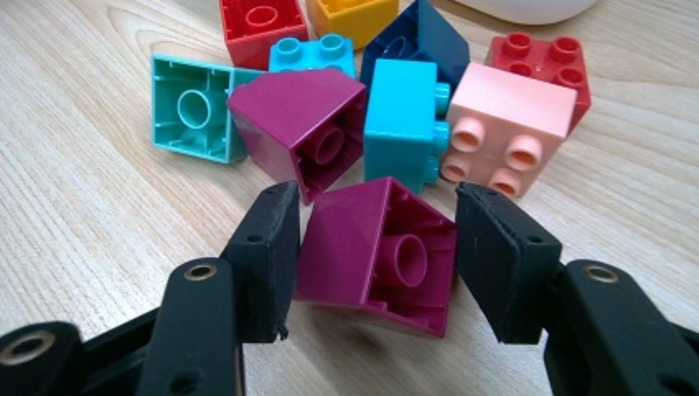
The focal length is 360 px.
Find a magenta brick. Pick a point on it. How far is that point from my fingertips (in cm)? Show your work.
Where the fingertips would meet: at (376, 225), depth ≈ 11.2 cm
Magenta brick: at (368, 233), depth ≈ 7.8 cm
Forward = object depth − fingertip depth = 7.8 − 11.2 = -3.4 cm
Right of the fingertips ≈ -0.4 cm
Down from the fingertips ≈ -0.1 cm
Distance = √(forward² + right² + down²) = √((-3.4)² + (-0.4)² + (-0.1)²) = 3.4 cm
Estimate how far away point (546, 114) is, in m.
0.097
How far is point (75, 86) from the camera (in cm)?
16.1
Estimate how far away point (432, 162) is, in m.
0.109
